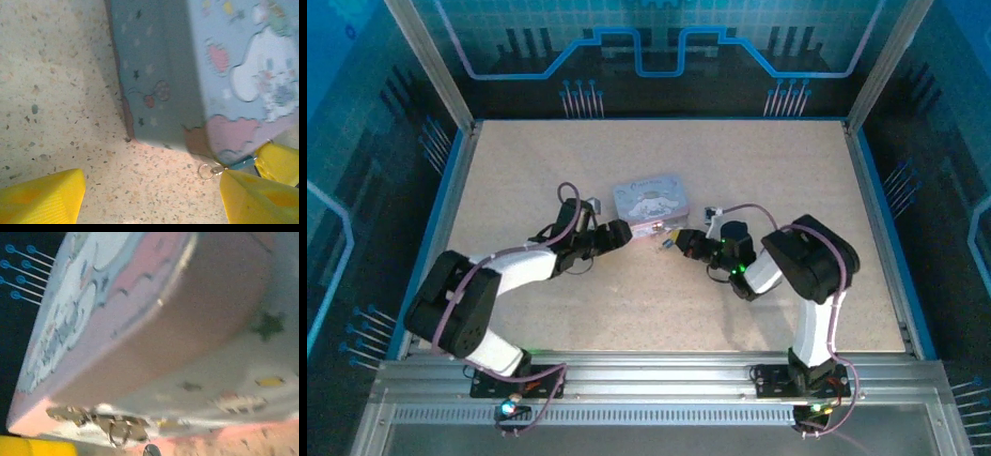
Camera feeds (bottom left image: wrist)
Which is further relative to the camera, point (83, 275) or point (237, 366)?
point (83, 275)

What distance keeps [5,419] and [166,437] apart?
1.964ft

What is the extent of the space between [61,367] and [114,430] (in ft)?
0.134

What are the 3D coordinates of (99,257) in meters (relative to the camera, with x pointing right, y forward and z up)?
(-0.015, 0.098, 0.026)

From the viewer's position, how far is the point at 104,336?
2.73 inches

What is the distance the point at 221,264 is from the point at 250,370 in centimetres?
2.9

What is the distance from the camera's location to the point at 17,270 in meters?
0.707

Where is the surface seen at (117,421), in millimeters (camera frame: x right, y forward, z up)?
(-12, 119, -30)

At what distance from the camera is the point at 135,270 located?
6.6 centimetres

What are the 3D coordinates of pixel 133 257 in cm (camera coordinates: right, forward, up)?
(-0.3, 6.9, 1.8)

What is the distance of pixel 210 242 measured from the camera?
0.163ft

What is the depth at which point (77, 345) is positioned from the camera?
89 millimetres

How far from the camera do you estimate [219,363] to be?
2.66 inches

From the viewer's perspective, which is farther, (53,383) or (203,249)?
(53,383)

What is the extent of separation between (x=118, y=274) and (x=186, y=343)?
2.7 cm

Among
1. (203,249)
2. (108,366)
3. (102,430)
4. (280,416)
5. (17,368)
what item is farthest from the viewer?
(17,368)

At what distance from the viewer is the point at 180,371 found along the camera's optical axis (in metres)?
0.073

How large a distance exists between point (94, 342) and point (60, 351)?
37 mm

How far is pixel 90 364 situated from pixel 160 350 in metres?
0.020

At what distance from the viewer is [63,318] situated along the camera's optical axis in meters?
0.119

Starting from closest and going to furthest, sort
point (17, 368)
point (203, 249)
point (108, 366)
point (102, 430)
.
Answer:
point (203, 249) → point (108, 366) → point (102, 430) → point (17, 368)

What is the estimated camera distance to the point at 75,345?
9.0 centimetres

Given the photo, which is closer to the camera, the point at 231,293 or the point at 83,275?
the point at 231,293
